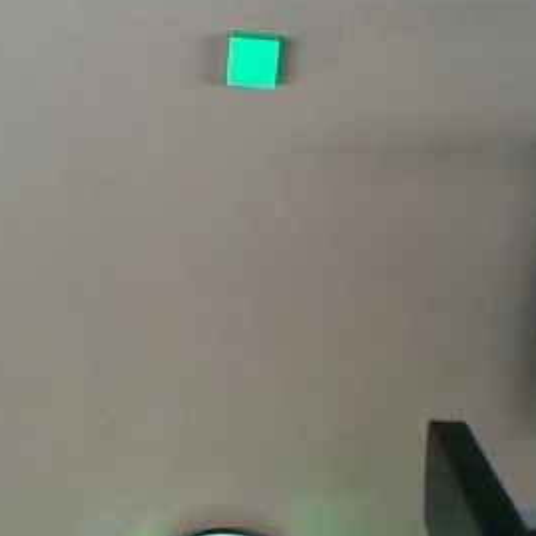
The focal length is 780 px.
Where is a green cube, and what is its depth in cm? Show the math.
Pixel: (254, 50)
Edges: (251, 86), (255, 34)
Size in the image = √((255 − 251)² + (86 − 34)²) = 52 px
Actual size ≈ 3.7 cm
Depth = focal length × actual size ÷ size in the image = 780 × 3.7 ÷ 52 = 55.5 cm
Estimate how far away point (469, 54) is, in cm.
57.8
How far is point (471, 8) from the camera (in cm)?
56.9
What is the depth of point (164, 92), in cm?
59.2
